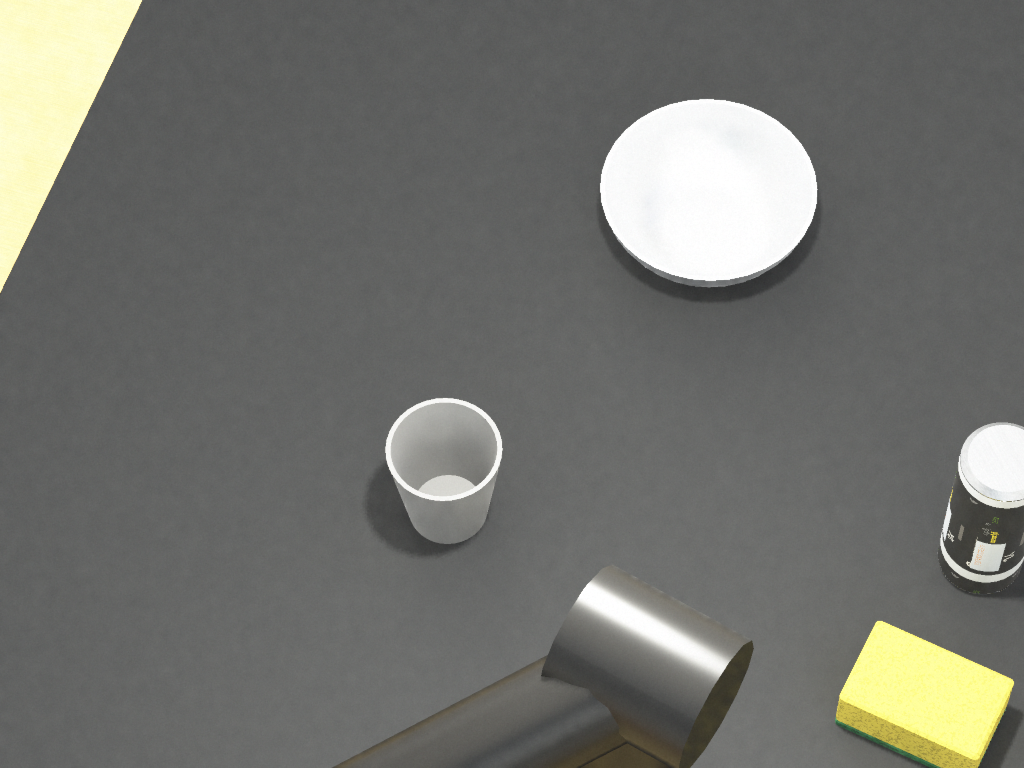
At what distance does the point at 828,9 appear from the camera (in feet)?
6.990

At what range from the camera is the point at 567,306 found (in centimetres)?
201.4

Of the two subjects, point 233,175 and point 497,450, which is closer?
point 497,450

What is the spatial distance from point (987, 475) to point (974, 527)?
4.8cm

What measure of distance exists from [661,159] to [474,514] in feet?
1.005

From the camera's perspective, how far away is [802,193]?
2017 millimetres

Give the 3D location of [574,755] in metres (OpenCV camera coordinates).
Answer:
(0.028, 0.164, 1.347)

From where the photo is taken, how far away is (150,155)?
81.82 inches

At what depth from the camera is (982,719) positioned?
181.9 cm

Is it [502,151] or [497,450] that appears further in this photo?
[502,151]

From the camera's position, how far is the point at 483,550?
6.316ft

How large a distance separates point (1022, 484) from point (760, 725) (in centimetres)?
22.3

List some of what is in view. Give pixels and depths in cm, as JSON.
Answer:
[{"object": "cup", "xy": [445, 467], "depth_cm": 194.1}, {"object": "sponge", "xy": [922, 700], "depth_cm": 182.5}]

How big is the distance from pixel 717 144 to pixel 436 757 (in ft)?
2.614

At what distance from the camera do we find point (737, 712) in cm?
186.8

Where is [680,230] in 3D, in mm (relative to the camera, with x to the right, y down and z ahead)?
(113, -103, 2037)

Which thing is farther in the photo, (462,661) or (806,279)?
(806,279)

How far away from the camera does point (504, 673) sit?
188.3cm
